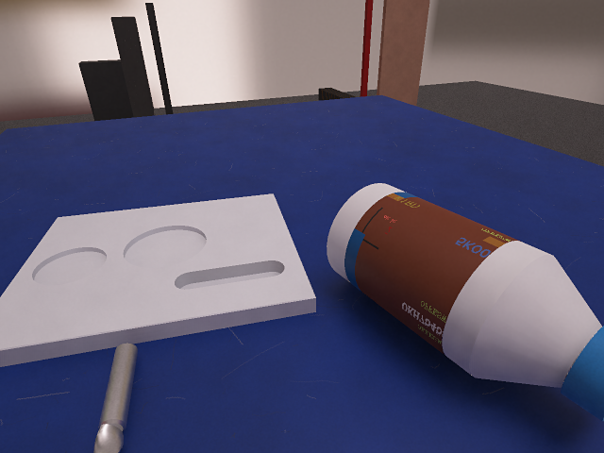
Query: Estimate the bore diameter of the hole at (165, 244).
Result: approximately 52mm
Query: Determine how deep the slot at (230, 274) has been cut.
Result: approximately 8mm
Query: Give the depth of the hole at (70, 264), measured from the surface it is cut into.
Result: approximately 3mm
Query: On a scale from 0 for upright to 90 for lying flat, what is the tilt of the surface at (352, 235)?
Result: approximately 28°
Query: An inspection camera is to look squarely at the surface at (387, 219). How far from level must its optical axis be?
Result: approximately 58°
